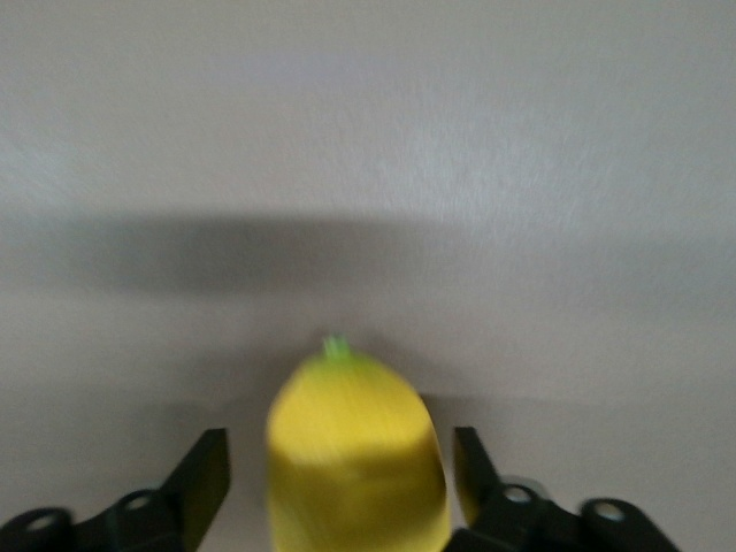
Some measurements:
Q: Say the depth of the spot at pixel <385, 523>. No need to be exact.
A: It's roughly 12 centimetres from the lens.
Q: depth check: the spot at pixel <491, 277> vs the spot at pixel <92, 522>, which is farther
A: Probably the spot at pixel <491, 277>.
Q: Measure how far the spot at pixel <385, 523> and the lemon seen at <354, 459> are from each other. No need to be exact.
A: That's roughly 2 centimetres.
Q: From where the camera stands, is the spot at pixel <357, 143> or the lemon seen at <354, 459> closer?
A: Closer: the lemon seen at <354, 459>
